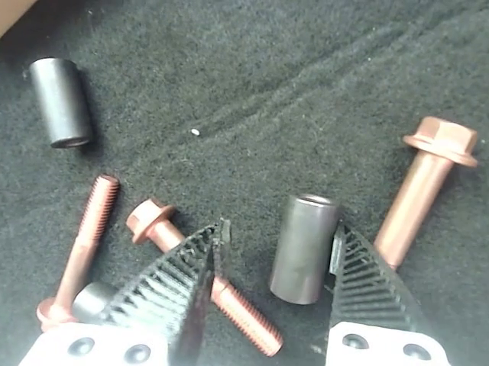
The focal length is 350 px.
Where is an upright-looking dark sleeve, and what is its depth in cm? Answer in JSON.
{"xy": [306, 248], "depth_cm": 11.8}
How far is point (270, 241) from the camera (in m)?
0.14
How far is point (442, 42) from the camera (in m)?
0.11
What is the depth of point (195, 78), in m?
0.14
